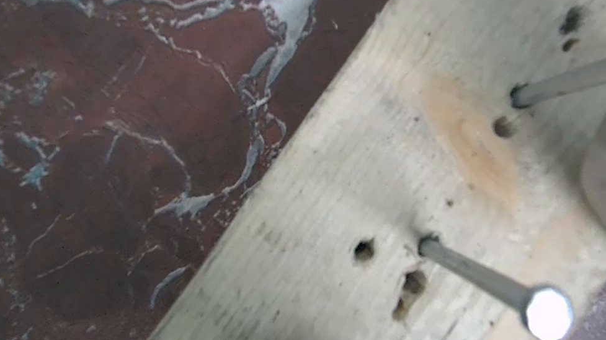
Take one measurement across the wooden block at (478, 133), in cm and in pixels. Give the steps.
Real size ≈ 6.5 cm
Opposite edges: (358, 48), (586, 210)
Size in the image = √((586 - 358)² + (210 - 48)²) = 280 px
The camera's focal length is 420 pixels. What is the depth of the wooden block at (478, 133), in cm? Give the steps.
Depth = focal length × real size / size in the image = 420 × 6.5 / 280 = 9.8 cm
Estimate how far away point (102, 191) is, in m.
0.137
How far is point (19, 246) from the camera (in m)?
0.137
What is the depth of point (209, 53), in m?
0.138
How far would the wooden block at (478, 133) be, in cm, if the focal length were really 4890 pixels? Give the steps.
Depth = focal length × real size / size in the image = 4890 × 6.5 / 280 = 113.5 cm
